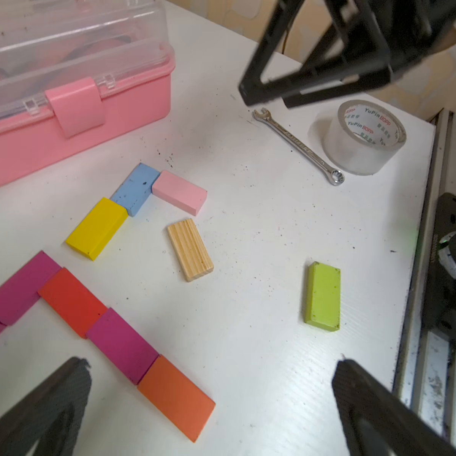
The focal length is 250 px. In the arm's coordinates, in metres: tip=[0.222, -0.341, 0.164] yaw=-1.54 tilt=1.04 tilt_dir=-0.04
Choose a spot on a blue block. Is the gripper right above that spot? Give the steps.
Blue block: pixel (132, 193)
Spot straight below the gripper: (194, 386)
Gap right in the picture ≈ -0.076 m
Gap up in the picture ≈ 0.172 m
Picture right, in the arm's axes = (cos(yaw), sin(yaw)) = (cos(-1.54), sin(-1.54)) = (0.031, -1.000)
Picture up, in the arm's axes = (-sin(yaw), cos(yaw)) = (1.000, 0.031)
Move = gap right * picture right + gap up * picture up = -0.076 * (0.031, -1.000) + 0.172 * (1.000, 0.031) = (0.170, 0.081) m
Goal = tip + move = (0.222, -0.341) + (0.170, 0.081) = (0.392, -0.260) m
Distance to move = sqrt(0.170^2 + 0.081^2) = 0.188 m
Lined up (within 0.02 m)? 0.188 >= 0.02, so no
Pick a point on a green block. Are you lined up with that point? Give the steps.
Green block: pixel (322, 315)
Spot straight below the gripper: (194, 386)
Gap right in the picture ≈ 0.122 m
Gap up in the picture ≈ 0.054 m
Picture right, in the arm's axes = (cos(yaw), sin(yaw)) = (cos(-1.54), sin(-1.54)) = (0.031, -1.000)
Picture up, in the arm's axes = (-sin(yaw), cos(yaw)) = (1.000, 0.031)
Move = gap right * picture right + gap up * picture up = 0.122 * (0.031, -1.000) + 0.054 * (1.000, 0.031) = (0.058, -0.120) m
Goal = tip + move = (0.222, -0.341) + (0.058, -0.120) = (0.280, -0.461) m
Distance to move = sqrt(0.058^2 + (-0.120)^2) = 0.133 m
Lined up (within 0.02 m)? 0.133 >= 0.02, so no
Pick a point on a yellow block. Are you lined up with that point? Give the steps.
Yellow block: pixel (89, 239)
Spot straight below the gripper: (194, 386)
Gap right in the picture ≈ -0.109 m
Gap up in the picture ≈ 0.117 m
Picture right, in the arm's axes = (cos(yaw), sin(yaw)) = (cos(-1.54), sin(-1.54)) = (0.031, -1.000)
Picture up, in the arm's axes = (-sin(yaw), cos(yaw)) = (1.000, 0.031)
Move = gap right * picture right + gap up * picture up = -0.109 * (0.031, -1.000) + 0.117 * (1.000, 0.031) = (0.114, 0.113) m
Goal = tip + move = (0.222, -0.341) + (0.114, 0.113) = (0.336, -0.228) m
Distance to move = sqrt(0.114^2 + 0.113^2) = 0.161 m
Lined up (within 0.02 m)? 0.161 >= 0.02, so no
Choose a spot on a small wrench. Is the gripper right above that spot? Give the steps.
Small wrench: pixel (334, 174)
Spot straight below the gripper: (194, 386)
Gap right in the picture ≈ 0.182 m
Gap up in the picture ≈ 0.231 m
Picture right, in the arm's axes = (cos(yaw), sin(yaw)) = (cos(-1.54), sin(-1.54)) = (0.031, -1.000)
Picture up, in the arm's axes = (-sin(yaw), cos(yaw)) = (1.000, 0.031)
Move = gap right * picture right + gap up * picture up = 0.182 * (0.031, -1.000) + 0.231 * (1.000, 0.031) = (0.237, -0.175) m
Goal = tip + move = (0.222, -0.341) + (0.237, -0.175) = (0.459, -0.516) m
Distance to move = sqrt(0.237^2 + (-0.175)^2) = 0.295 m
Lined up (within 0.02 m)? 0.295 >= 0.02, so no
